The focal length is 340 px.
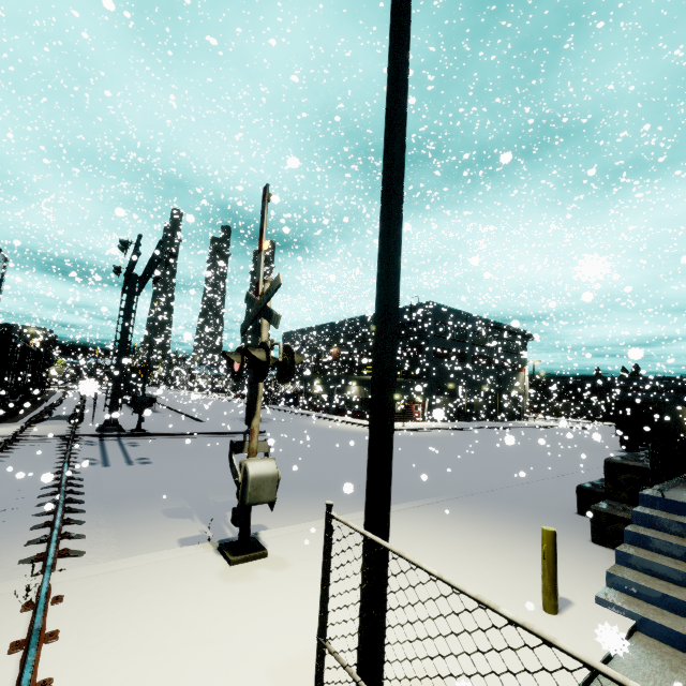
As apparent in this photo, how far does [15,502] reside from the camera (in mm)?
8281

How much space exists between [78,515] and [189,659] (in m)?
5.92

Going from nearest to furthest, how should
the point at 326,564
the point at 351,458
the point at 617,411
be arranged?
the point at 326,564, the point at 351,458, the point at 617,411

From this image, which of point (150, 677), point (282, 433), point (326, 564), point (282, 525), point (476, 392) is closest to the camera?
point (326, 564)

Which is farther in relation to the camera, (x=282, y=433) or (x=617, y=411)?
(x=617, y=411)

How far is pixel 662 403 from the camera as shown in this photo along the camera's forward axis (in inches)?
1014

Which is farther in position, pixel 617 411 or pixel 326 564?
pixel 617 411

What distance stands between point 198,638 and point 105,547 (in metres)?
3.65

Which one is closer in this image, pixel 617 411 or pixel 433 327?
pixel 617 411

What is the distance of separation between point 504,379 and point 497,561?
50847mm

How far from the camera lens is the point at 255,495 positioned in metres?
5.86

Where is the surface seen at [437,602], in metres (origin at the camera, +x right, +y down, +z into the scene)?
(1.42, 3.90, 5.15)

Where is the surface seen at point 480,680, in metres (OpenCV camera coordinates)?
(1.52, 3.72, 3.78)

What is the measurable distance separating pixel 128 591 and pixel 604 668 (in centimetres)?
591

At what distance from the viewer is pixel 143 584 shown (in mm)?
5141

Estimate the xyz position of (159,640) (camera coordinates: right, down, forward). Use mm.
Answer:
(-2171, 3513, 4051)

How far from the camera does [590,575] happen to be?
6.31 metres

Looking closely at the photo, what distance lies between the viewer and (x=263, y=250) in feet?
24.4

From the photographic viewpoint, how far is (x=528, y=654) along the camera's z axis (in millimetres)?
4215

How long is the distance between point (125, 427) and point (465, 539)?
69.3 ft

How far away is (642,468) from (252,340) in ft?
30.8

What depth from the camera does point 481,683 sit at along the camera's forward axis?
3.74 m

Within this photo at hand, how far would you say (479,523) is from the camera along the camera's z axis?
8562 mm
